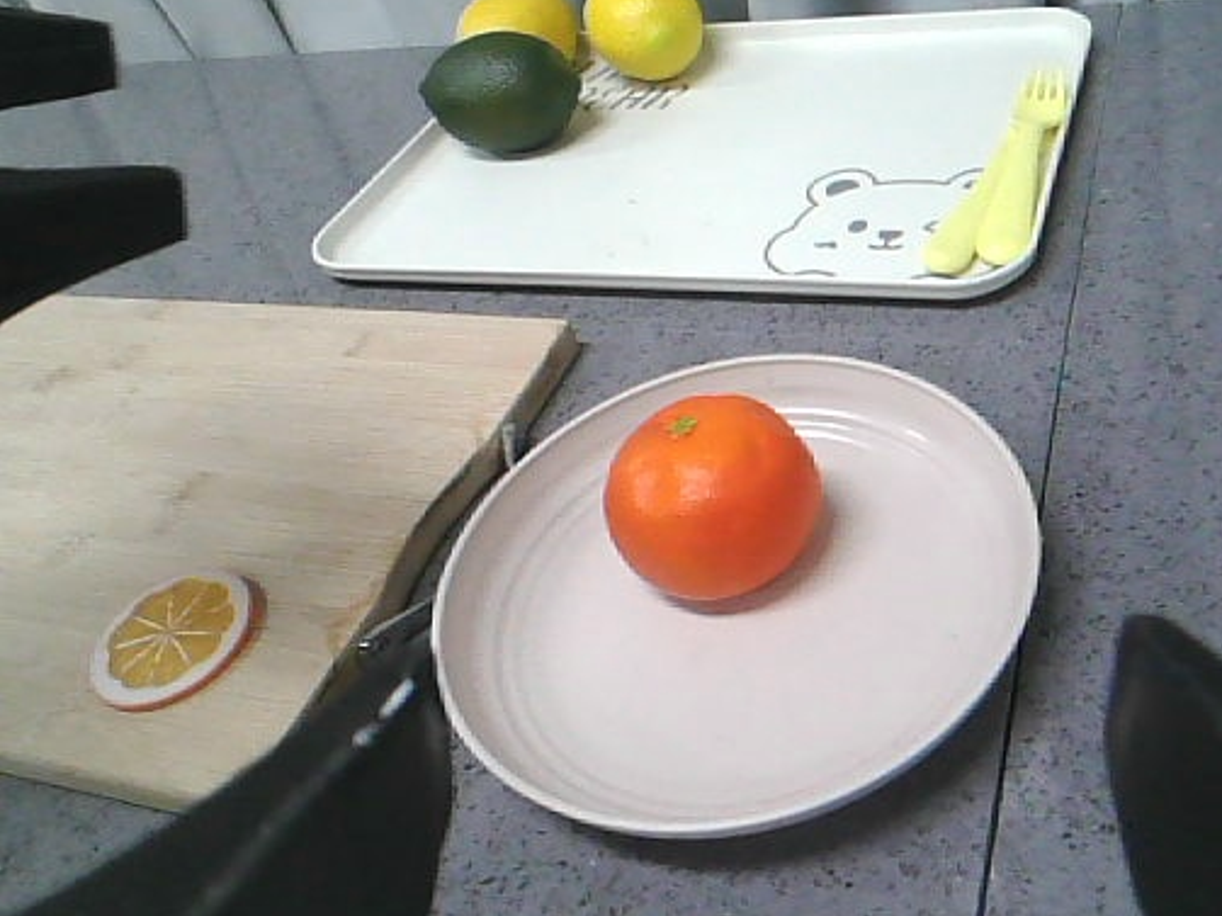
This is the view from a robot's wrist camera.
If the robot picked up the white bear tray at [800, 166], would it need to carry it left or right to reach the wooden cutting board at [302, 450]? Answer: Left.
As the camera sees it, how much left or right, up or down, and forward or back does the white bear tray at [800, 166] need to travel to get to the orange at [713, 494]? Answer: 3.4 cm left, then 14.8 cm down, then 24.6 cm back.
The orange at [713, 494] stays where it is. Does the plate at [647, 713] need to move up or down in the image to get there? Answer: Up.
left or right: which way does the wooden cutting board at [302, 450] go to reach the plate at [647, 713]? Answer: Right.
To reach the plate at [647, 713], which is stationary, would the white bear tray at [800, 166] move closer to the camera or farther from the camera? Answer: Closer.
